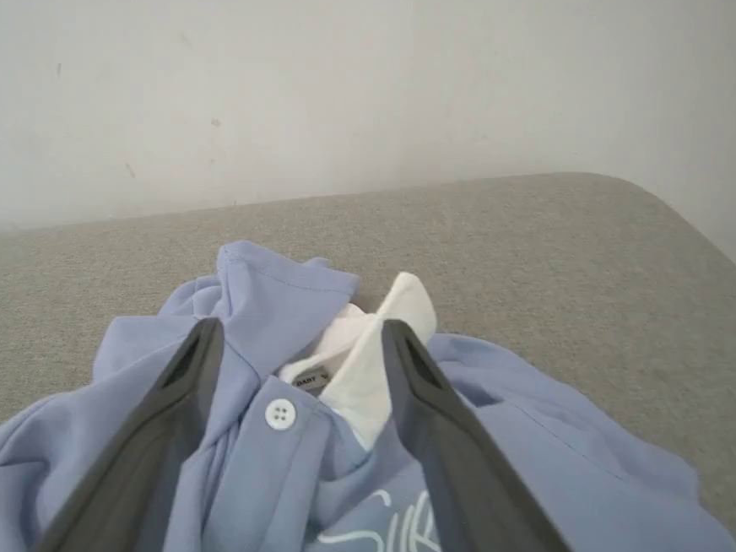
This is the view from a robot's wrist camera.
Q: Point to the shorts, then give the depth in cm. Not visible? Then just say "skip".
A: skip
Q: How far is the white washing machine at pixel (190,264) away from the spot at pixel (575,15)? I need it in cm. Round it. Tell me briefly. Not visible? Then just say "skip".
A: skip
